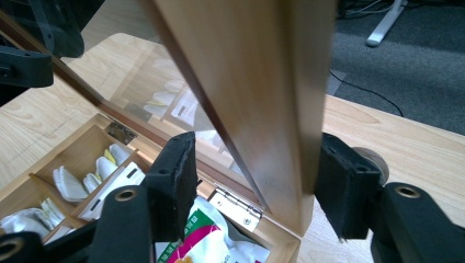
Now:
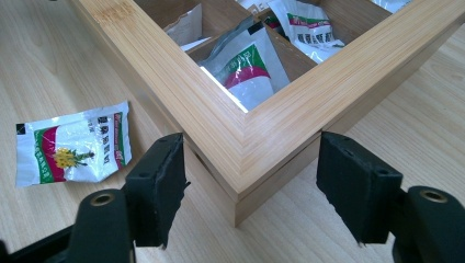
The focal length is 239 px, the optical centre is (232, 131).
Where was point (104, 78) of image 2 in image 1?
out of view
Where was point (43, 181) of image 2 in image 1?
out of view
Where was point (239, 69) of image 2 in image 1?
out of view
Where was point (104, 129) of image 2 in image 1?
out of view
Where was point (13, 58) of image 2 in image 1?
out of view
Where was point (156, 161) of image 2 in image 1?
on the gripper
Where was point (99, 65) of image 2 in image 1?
out of view
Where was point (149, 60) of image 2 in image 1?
out of view
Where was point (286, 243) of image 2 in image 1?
out of view
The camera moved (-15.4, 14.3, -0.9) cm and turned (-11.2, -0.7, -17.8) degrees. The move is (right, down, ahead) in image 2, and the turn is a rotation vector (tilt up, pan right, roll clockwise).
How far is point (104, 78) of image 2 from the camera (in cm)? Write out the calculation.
Same point in image 1: out of view, so can't triangulate
Depth ≈ 22.4 cm
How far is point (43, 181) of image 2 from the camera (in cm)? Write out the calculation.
Same point in image 1: out of view, so can't triangulate
Depth ≈ 14.6 cm
